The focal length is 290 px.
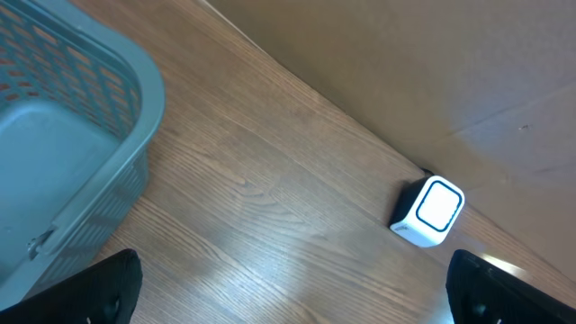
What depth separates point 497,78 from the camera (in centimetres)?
42.0

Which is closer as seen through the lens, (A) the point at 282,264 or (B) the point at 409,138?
(A) the point at 282,264

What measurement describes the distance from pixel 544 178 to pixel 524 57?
0.828ft

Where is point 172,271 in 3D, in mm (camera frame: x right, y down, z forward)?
(-188, 174, 465)

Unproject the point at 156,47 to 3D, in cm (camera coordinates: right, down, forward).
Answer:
(-26.2, -22.6, 56.7)

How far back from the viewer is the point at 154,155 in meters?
0.509

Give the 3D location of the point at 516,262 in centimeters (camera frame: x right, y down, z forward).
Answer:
(51.9, 22.9, 66.4)

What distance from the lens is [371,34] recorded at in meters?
0.479

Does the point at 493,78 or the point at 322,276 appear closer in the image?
the point at 493,78

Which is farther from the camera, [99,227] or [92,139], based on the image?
[92,139]

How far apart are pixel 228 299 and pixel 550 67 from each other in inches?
22.30

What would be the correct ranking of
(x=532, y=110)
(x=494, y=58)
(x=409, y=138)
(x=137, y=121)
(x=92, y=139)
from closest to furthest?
(x=137, y=121) → (x=494, y=58) → (x=532, y=110) → (x=92, y=139) → (x=409, y=138)

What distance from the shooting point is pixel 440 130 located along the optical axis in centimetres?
55.3

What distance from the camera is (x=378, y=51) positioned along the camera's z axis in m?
0.497

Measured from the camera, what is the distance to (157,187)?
1.621 ft

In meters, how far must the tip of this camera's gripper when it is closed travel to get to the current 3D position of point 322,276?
0.472

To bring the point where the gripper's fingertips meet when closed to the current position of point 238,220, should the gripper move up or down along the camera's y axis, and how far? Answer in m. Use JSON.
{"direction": "down", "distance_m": 0.069}

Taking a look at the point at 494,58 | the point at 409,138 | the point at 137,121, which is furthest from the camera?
the point at 409,138

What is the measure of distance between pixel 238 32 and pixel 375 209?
474 millimetres

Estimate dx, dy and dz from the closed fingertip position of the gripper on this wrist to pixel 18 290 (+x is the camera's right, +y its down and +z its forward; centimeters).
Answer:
(-19.1, 5.6, 11.0)

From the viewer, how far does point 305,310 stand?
50.5cm

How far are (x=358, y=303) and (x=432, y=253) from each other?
200mm

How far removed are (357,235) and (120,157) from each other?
0.457 meters

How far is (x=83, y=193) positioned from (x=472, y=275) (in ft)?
0.817

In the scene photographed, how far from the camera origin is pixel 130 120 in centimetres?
37.0

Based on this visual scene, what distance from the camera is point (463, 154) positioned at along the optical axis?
56.6 centimetres

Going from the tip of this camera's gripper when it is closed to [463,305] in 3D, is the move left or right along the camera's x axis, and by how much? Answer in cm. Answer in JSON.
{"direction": "right", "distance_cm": 4.9}
